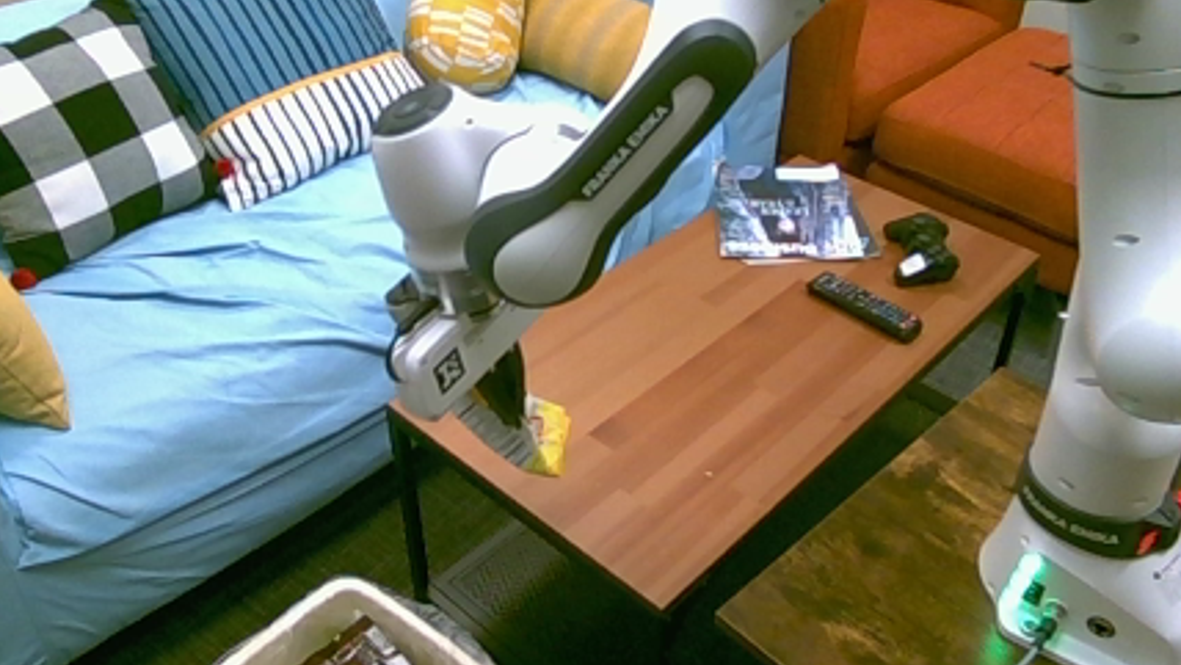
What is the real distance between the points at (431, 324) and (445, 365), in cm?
3.8
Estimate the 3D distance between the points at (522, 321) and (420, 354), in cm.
12.7
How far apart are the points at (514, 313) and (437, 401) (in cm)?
11.0
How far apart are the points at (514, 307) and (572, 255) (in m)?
0.22
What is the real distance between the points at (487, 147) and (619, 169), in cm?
14.1
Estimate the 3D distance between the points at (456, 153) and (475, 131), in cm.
2.2
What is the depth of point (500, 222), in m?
0.76
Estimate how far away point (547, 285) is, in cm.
77.0
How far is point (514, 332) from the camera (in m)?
0.98
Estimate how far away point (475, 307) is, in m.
0.90
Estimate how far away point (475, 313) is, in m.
0.92
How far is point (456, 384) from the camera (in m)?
0.93
